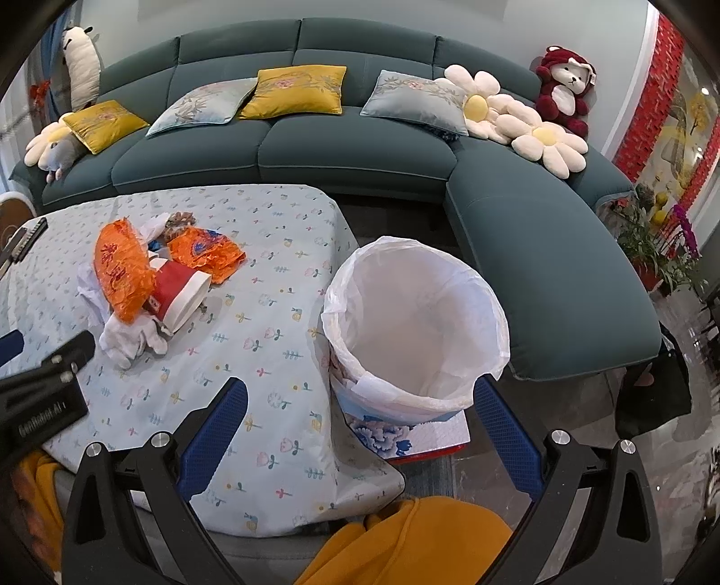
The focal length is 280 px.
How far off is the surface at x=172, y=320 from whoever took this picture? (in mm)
289 millimeters
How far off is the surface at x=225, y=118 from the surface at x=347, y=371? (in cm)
107.6 centimeters
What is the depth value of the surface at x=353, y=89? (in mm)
1059 millimeters
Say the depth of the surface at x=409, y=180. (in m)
0.925 meters
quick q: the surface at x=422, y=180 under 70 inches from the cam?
yes
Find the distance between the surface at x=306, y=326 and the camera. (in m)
0.341 meters
